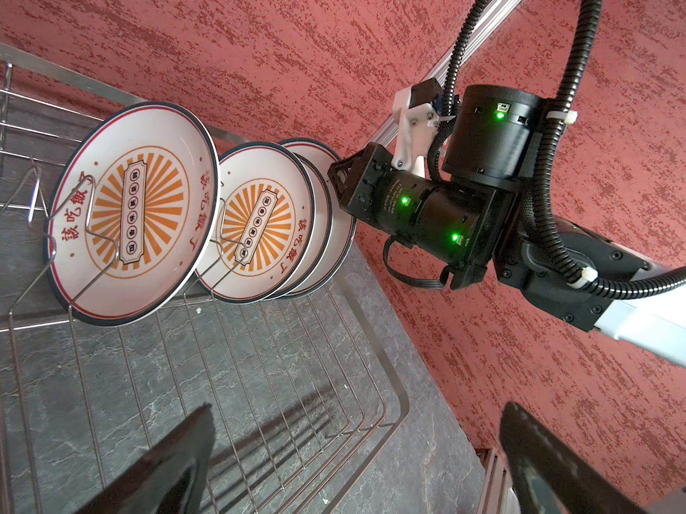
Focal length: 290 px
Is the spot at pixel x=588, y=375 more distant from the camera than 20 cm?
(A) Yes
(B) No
A
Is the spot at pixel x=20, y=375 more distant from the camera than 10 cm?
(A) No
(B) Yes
B
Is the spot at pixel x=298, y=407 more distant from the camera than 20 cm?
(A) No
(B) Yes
B
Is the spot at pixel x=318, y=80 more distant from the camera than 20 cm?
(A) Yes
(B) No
A
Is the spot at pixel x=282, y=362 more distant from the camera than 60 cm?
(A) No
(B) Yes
A
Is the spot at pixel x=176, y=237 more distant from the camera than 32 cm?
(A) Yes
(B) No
B
